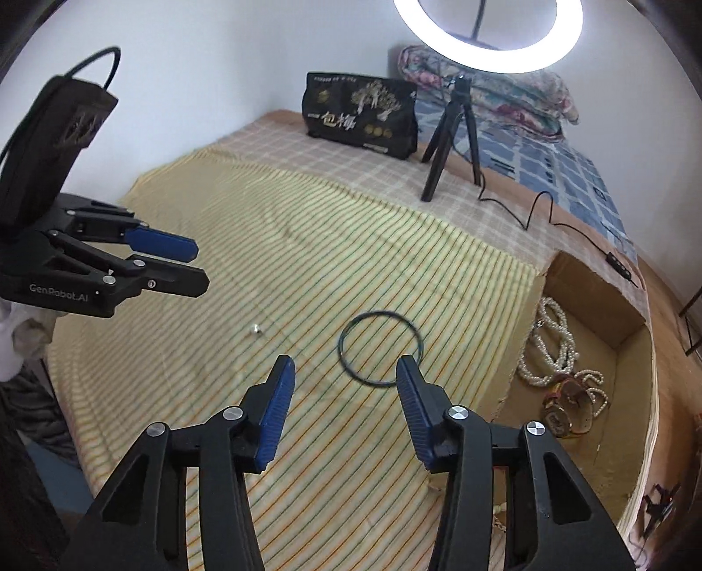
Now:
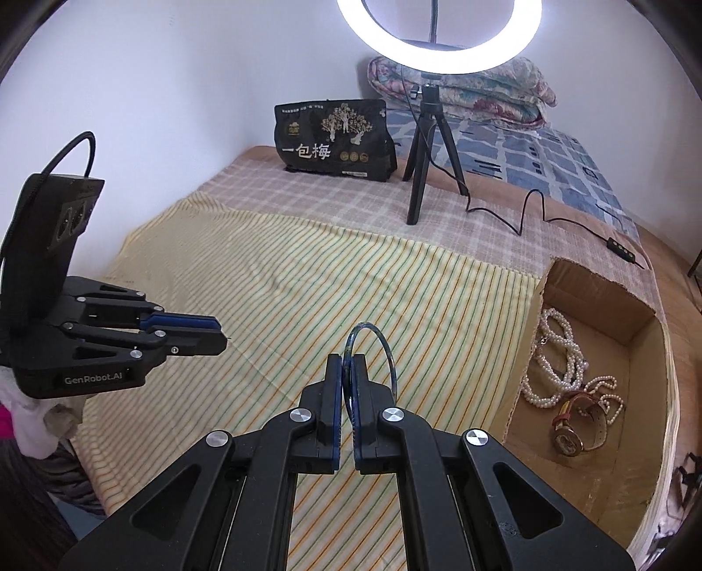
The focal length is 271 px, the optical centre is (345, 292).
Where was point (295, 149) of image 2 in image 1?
[321, 116]
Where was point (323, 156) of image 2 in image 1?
[347, 127]
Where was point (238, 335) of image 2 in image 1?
[245, 274]
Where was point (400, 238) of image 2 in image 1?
[414, 210]
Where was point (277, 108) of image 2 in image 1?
[309, 75]
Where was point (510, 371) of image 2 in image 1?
[506, 345]
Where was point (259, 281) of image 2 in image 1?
[273, 228]
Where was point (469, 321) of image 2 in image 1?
[472, 294]
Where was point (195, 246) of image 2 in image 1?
[210, 191]
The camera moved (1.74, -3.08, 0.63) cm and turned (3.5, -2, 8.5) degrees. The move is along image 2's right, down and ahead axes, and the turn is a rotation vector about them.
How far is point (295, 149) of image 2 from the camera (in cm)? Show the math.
Same point in image 1: (321, 116)
Lens distortion: too large to triangulate
Estimated depth ≈ 46.7 cm
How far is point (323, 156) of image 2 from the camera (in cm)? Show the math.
Same point in image 1: (347, 127)
Lens distortion: too large to triangulate
Estimated depth ≈ 45.1 cm
